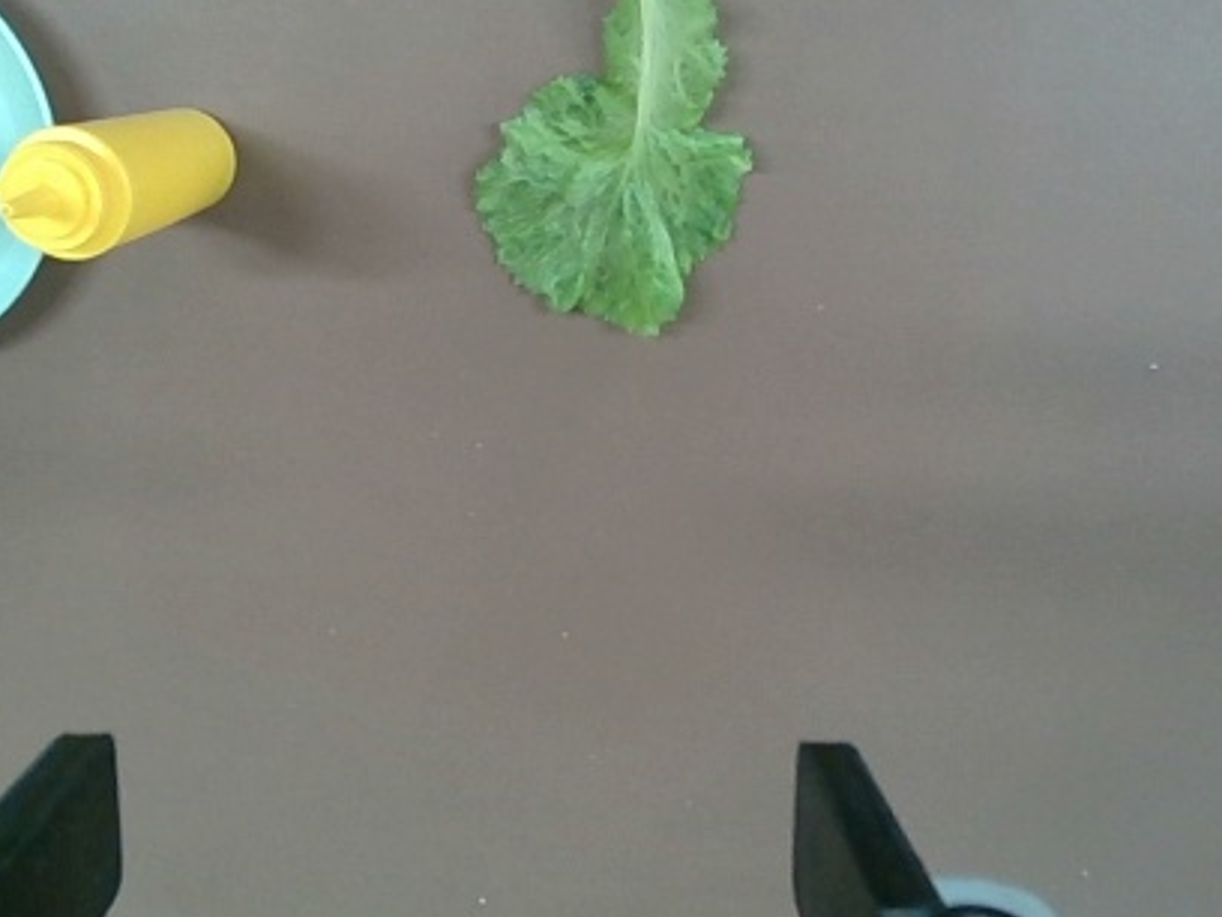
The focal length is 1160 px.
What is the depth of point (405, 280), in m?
0.558
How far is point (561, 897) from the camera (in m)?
0.638
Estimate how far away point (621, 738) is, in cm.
61.2
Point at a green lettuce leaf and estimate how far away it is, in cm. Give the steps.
Location: (612, 193)
Edge pixels: (536, 292), (718, 43)
Apparent span = √((718 − 536)² + (292 − 43)²) = 308 px
Real span ≈ 14.0 cm
Depth = focal length × real span ÷ apparent span = 1160 × 14.0 ÷ 308 = 52.7 cm
